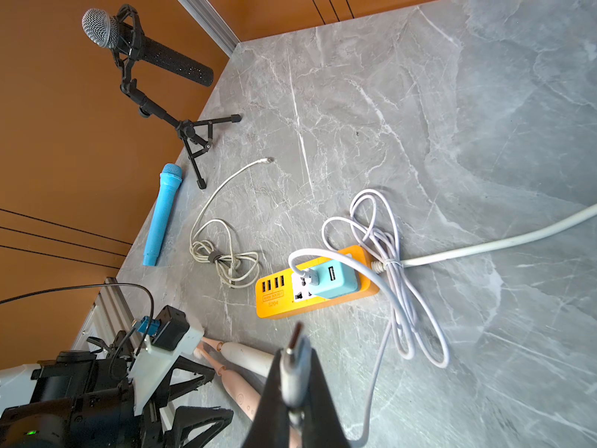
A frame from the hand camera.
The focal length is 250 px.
Tell me which of the white USB-C plug at <295, 375> and point <7, 229> sits nearer to the lens. Answer: The white USB-C plug at <295, 375>.
How far does the camera sit from point <525, 321>? Answer: 21.4 centimeters.
In this picture, how far from the camera is point <319, 118>? Answer: 43.0 centimeters.
Estimate the camera's range to point <5, 416>. Answer: 19.8 centimeters.
Range to point <471, 391>? Answer: 22.0 centimeters.
Check the photo: how much farther is point <450, 182> than point <507, 278>? Answer: 5.2 centimeters.
Using depth, how far is the white USB-C plug at <295, 375> from point <5, 416>? Answer: 27.8 centimeters.
